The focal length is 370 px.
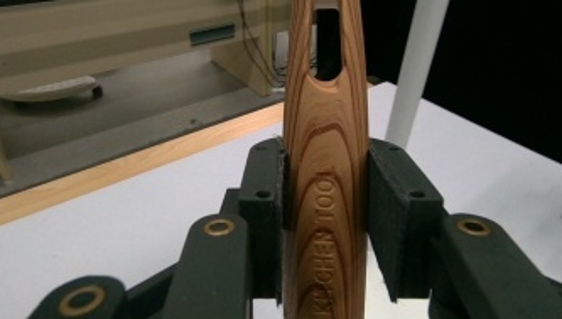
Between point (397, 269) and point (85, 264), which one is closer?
point (397, 269)

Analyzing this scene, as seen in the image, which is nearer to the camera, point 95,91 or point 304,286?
point 304,286

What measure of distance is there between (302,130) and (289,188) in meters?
0.016

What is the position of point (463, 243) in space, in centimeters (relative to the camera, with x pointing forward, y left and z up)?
(6.5, -3.2, -1.5)

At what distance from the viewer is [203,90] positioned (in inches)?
78.52

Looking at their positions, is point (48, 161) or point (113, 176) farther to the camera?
point (48, 161)

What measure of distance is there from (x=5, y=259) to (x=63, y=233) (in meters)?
0.053

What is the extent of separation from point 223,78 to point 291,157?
2094 mm

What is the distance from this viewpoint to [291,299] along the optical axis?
101 mm

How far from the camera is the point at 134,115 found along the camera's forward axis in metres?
1.775

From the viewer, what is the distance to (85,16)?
1.281 meters

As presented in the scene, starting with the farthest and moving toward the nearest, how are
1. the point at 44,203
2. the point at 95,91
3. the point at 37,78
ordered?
the point at 95,91, the point at 37,78, the point at 44,203

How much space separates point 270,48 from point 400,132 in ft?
5.331

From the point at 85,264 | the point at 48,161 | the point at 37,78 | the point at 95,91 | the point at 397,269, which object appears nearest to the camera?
the point at 397,269

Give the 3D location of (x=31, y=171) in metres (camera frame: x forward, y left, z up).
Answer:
(1.443, 0.980, -0.046)

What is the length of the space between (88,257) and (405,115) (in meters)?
0.334

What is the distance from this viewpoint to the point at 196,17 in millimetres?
1524

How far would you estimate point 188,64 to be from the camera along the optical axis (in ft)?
7.371

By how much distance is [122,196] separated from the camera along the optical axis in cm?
44.3

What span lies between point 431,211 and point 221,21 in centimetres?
167.6

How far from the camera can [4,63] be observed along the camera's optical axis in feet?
3.983

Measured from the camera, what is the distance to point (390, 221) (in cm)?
8.2

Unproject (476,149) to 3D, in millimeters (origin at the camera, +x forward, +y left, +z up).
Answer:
(533, -288, 15)
